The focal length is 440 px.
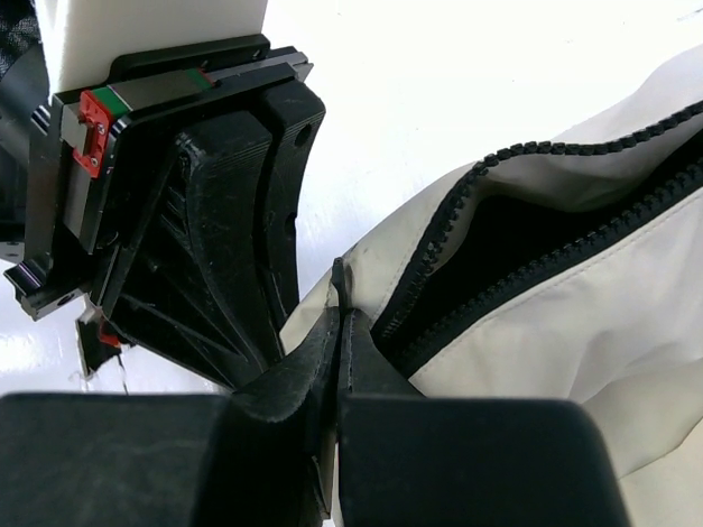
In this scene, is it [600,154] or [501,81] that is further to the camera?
[501,81]

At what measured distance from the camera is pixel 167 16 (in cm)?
9.5

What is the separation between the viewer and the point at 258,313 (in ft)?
0.474

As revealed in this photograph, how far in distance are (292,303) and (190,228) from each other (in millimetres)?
56

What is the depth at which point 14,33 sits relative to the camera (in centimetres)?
11.8

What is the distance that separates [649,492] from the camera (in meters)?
0.211

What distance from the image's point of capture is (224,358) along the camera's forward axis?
16.6 centimetres

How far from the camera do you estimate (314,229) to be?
0.332 meters

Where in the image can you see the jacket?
(576, 367)

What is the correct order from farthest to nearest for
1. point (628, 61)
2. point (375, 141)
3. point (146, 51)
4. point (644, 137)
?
point (375, 141) > point (628, 61) > point (644, 137) > point (146, 51)

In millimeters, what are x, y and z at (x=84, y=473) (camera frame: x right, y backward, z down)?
(-19, -31, 15)

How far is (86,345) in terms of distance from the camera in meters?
0.412

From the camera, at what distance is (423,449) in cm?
3.1

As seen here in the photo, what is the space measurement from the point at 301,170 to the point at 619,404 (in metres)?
0.208

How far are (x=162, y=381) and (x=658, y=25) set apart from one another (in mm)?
433

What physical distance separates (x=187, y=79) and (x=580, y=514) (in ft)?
0.352

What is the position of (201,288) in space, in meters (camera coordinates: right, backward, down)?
(-0.051, -0.149, 0.008)

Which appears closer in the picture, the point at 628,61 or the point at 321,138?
the point at 628,61
